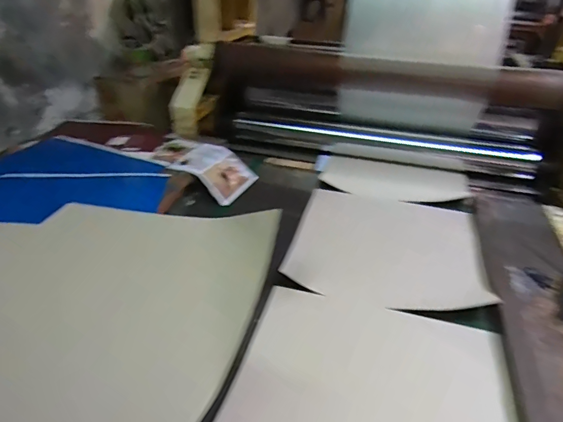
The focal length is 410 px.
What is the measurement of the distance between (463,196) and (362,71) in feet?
1.60

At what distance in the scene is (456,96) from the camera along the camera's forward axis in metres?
1.22

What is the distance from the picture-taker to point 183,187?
1166mm

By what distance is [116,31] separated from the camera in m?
1.59

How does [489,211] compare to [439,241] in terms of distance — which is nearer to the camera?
[439,241]

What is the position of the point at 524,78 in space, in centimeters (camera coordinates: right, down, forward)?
(67.6, -36.9, 113.6)

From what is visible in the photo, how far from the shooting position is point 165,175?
46.44 inches

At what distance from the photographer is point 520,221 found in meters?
1.11

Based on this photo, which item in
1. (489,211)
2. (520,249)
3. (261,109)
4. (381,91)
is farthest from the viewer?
(261,109)

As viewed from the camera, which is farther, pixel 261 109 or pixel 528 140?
pixel 261 109

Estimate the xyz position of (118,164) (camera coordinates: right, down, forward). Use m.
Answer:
(-0.490, -0.139, 1.227)

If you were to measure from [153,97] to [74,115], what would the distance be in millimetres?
337

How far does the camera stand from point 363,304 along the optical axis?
2.698ft

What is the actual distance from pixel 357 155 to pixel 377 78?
10.38 inches

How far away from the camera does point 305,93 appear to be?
1.58m

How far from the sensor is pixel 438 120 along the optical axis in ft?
4.26

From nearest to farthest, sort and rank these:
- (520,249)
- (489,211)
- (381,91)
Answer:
(520,249) < (489,211) < (381,91)

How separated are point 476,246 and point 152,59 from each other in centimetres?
139.9

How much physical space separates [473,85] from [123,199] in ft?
3.48

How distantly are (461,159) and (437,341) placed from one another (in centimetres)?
78.7

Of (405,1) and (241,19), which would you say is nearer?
(405,1)

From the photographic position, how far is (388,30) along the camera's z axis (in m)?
1.29

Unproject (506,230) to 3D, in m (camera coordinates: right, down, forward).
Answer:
(0.586, 0.049, 1.062)
